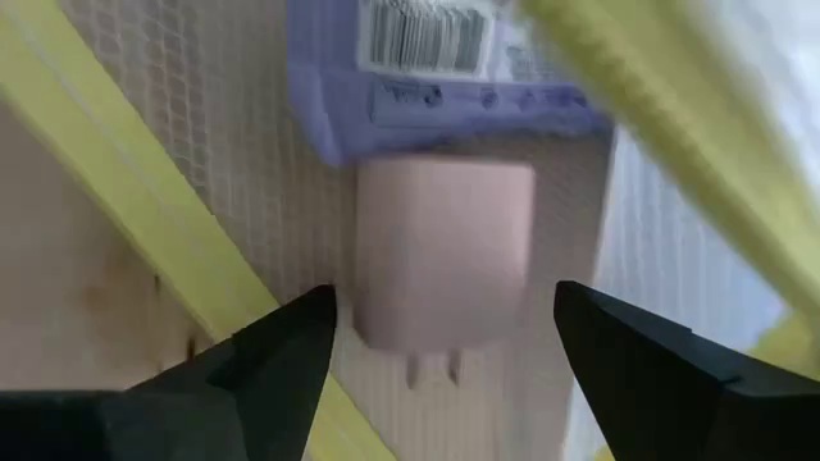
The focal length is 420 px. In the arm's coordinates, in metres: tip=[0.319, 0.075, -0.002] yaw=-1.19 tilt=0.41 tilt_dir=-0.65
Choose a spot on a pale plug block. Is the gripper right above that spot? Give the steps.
Pale plug block: at (442, 250)
Going straight down, the gripper lands at: (449, 301)
Error right in the picture ≈ -0.007 m
Error up in the picture ≈ 0.016 m
Picture right, in the arm's axes = (cos(yaw), sin(yaw)) = (cos(-1.19), sin(-1.19)) = (0.372, -0.928)
Picture up, in the arm's axes = (-sin(yaw), cos(yaw)) = (0.928, 0.372)
Move = error right * picture right + error up * picture up = -0.007 * (0.372, -0.928) + 0.016 * (0.928, 0.372) = (0.012, 0.012) m
New position = tip + move = (0.319, 0.075) + (0.012, 0.012) = (0.331, 0.087) m
Distance to move = sqrt(0.012^2 + 0.012^2) = 0.017 m
Lined up (within 0.02 m)? 0.017 < 0.02, so yes
